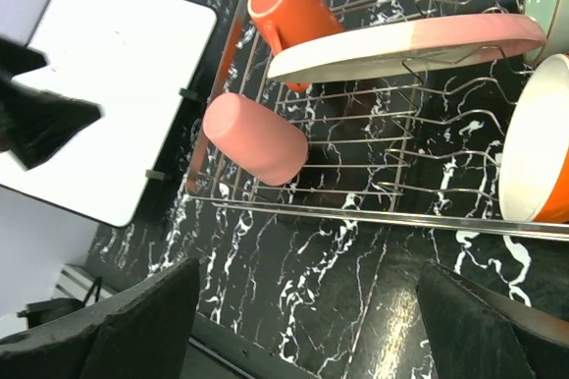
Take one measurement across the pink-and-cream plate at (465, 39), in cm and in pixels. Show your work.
Actual size ≈ 17.8 cm
Edge pixels: (270, 67), (542, 28)
Apparent size = sqrt((542 - 270)^2 + (67 - 28)^2) = 275 px
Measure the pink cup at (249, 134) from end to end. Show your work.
Actual size ≈ 12.1 cm
Edge pixels: (208, 107), (300, 168)
Apparent size = sqrt((300 - 208)^2 + (168 - 107)^2) = 110 px
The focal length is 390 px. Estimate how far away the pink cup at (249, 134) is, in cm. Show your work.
Depth = focal length * actual size / apparent size = 390 * 12.1 / 110 = 42.9 cm
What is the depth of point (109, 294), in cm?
65.5
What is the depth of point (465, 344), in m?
0.10
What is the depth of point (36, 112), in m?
0.30
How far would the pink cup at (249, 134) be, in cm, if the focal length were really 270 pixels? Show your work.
Depth = focal length * actual size / apparent size = 270 * 12.1 / 110 = 29.7 cm
